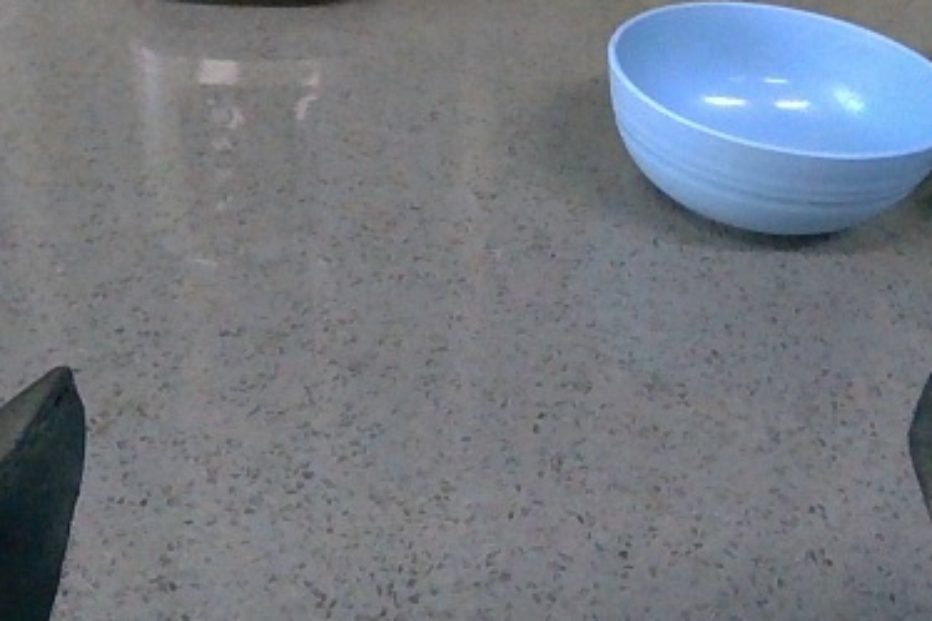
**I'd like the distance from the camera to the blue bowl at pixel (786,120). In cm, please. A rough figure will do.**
43 cm

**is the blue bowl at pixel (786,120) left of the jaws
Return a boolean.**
False

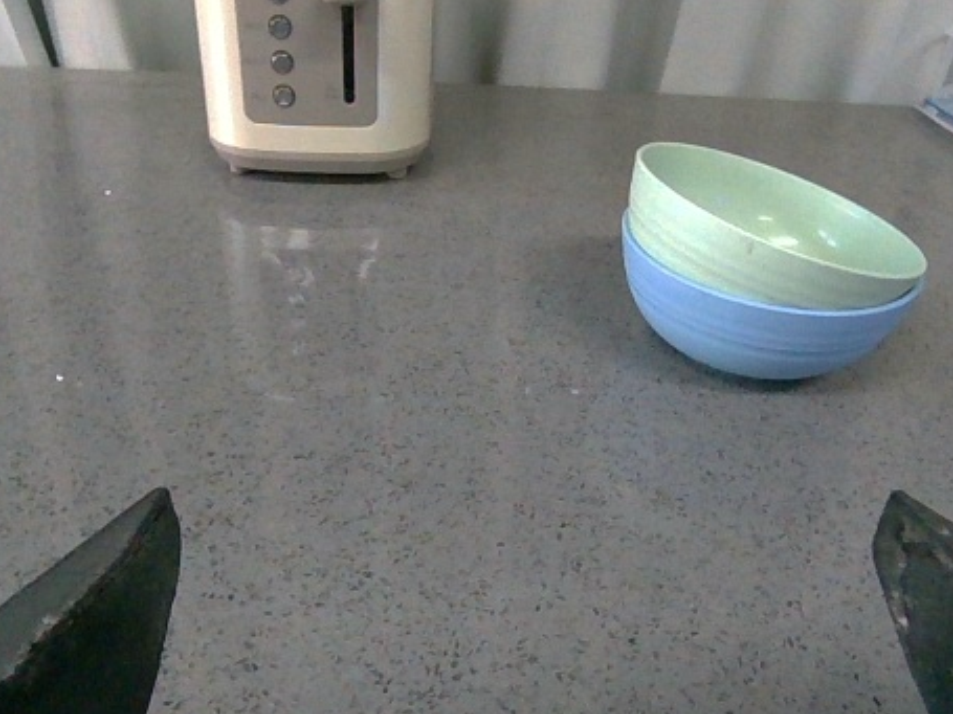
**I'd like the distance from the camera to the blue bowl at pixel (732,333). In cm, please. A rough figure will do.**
35 cm

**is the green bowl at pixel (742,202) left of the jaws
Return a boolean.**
False

